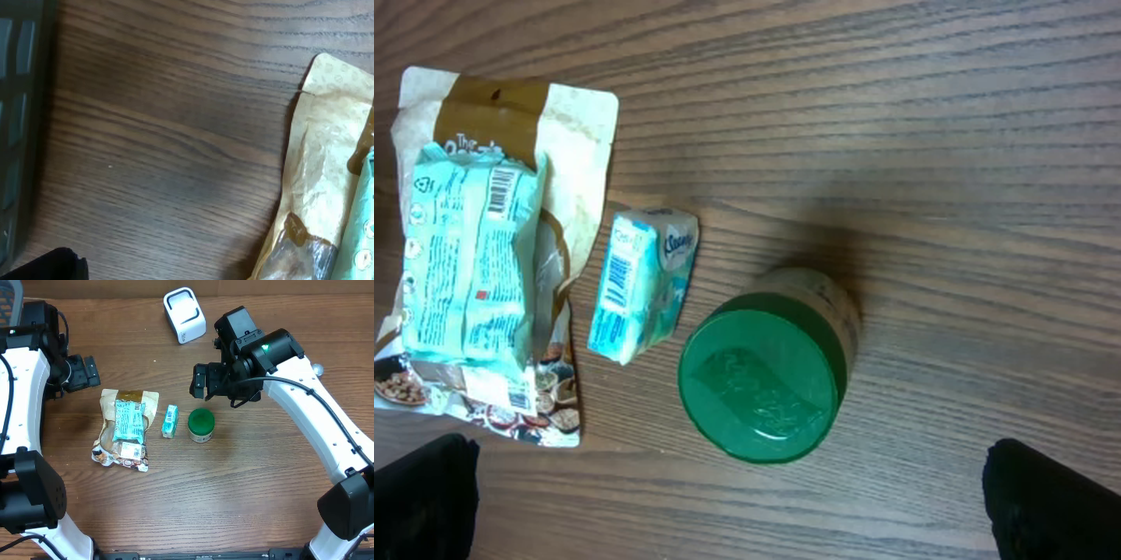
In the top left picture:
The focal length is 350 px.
How much distance separates the camera from the pouch at (333, 156)? Reply in plain English. Answer: Maybe 199 millimeters.
What is the depth separation between the spot at pixel (340, 157) and the spot at pixel (164, 251), the farther of the two? Reply in plain English. Answer: It's 63 millimeters deeper.
How far are the spot at pixel (131, 247) and the pouch at (333, 156) from each other? Reply in plain English. Answer: 159 millimeters or so.
From the camera's point of view, is the spot at pixel (306, 73) more than 380 millimeters away? Answer yes or no. Answer: no
Compute the depth of the spot at pixel (278, 22) in camera coordinates. Reply in plain English. Answer: Looks like 209 millimeters.
Tell which is farther away: the spot at pixel (289, 228) or the spot at pixel (131, 247). Reply in plain English. Answer: Farther: the spot at pixel (131, 247)
What's the range from the camera to the spot at pixel (58, 27)? Reply in plain English. Answer: 230 millimeters.
